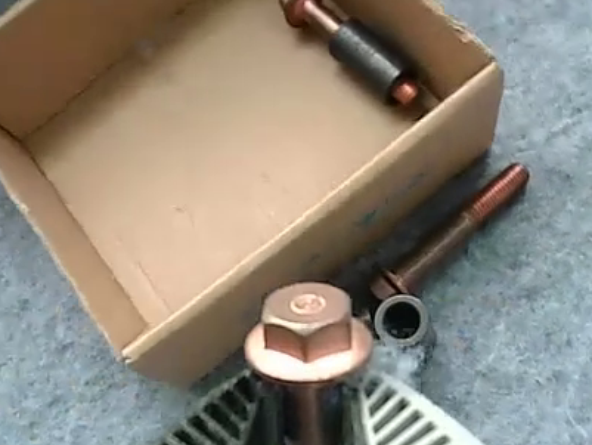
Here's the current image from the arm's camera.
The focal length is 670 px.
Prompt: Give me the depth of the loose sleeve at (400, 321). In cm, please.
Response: 22.0 centimeters

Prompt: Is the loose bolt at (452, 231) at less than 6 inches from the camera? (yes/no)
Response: no

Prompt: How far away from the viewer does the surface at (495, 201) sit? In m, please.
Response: 0.243 meters

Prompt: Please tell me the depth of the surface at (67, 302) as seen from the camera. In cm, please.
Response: 27.8 centimeters

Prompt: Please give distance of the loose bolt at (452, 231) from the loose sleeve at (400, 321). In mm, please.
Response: 42 millimeters

